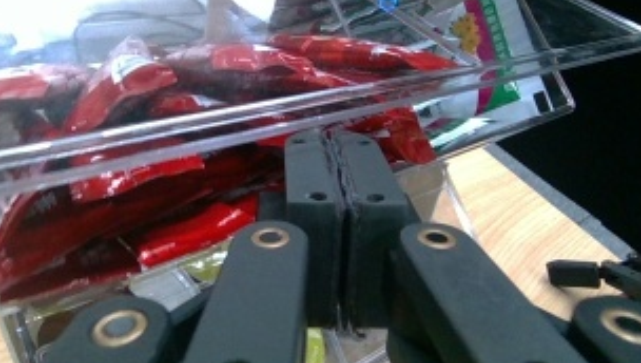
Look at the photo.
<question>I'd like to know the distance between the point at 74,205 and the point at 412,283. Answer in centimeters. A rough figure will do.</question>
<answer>About 7 centimeters apart.</answer>
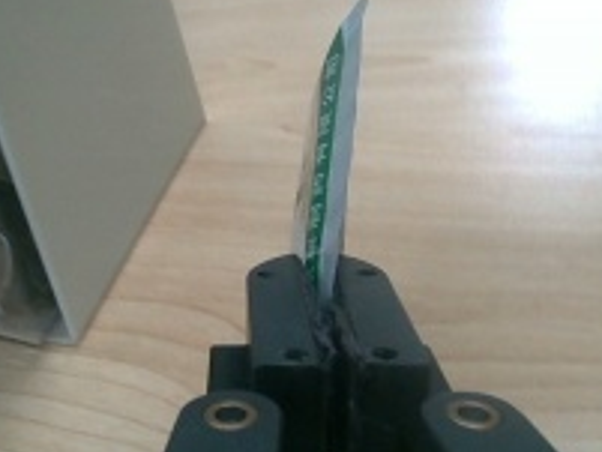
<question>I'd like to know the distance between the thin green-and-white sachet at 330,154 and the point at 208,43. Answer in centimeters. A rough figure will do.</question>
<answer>About 25 centimeters apart.</answer>
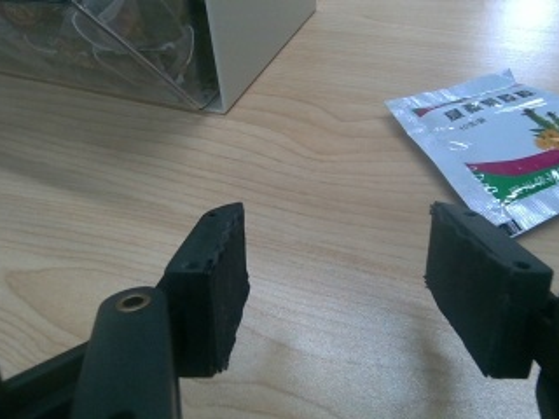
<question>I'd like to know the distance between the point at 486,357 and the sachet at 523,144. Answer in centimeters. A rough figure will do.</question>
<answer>About 11 centimeters apart.</answer>
